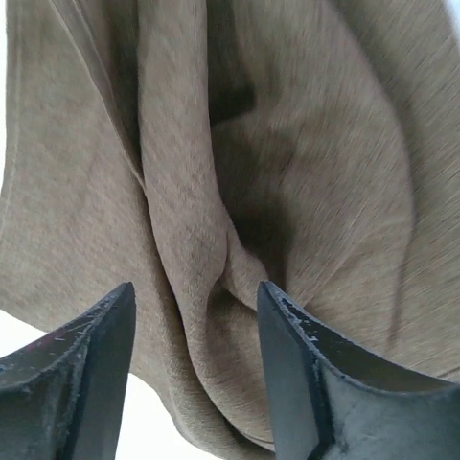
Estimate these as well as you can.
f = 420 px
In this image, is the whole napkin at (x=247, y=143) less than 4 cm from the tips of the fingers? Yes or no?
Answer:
No.
